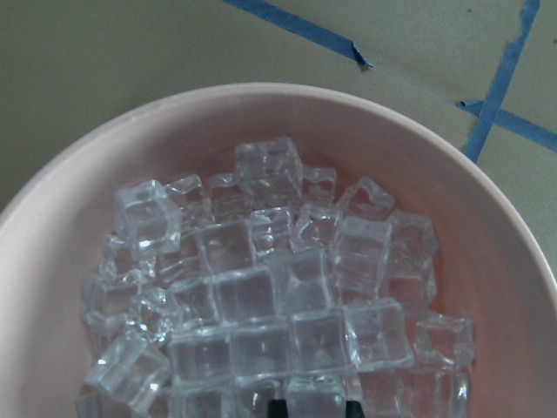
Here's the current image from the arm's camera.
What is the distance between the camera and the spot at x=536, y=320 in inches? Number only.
5.5
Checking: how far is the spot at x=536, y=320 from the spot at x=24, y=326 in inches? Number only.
7.2
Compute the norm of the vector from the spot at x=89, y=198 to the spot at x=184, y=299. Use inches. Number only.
2.1
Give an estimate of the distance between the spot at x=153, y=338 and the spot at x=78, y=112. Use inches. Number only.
5.5
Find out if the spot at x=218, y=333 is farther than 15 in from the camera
no
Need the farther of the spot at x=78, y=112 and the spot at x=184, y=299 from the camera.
spot at x=78, y=112
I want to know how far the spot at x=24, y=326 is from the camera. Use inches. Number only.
5.8
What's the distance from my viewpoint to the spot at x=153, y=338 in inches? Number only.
6.5
